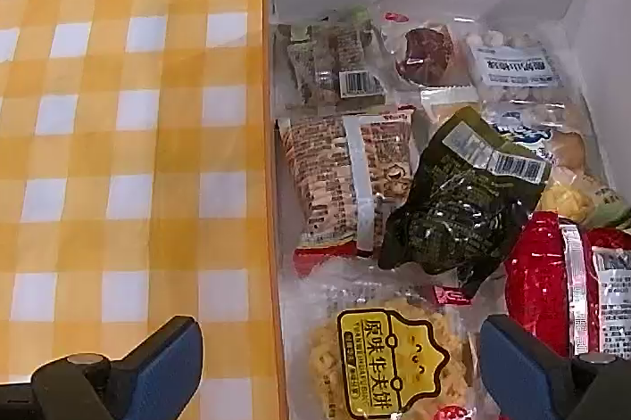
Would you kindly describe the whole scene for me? A white box filled with assorted packaged snacks sits to the right of a checked cloth. The snacks come in clear and coloured wrappers, several with barcodes or printed labels. Two dark gripper fingers reach in from the bottom of the view.
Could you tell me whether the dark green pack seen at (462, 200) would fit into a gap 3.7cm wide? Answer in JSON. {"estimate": false}
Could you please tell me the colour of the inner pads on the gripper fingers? The inner pads on the gripper fingers are blue.
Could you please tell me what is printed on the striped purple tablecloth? It's actually a yellow and white checked cloth.
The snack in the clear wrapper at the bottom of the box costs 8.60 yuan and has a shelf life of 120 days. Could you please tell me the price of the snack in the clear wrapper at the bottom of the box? The snack costs 8.60 yuan.
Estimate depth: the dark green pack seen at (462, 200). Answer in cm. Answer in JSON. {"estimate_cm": 32.9}
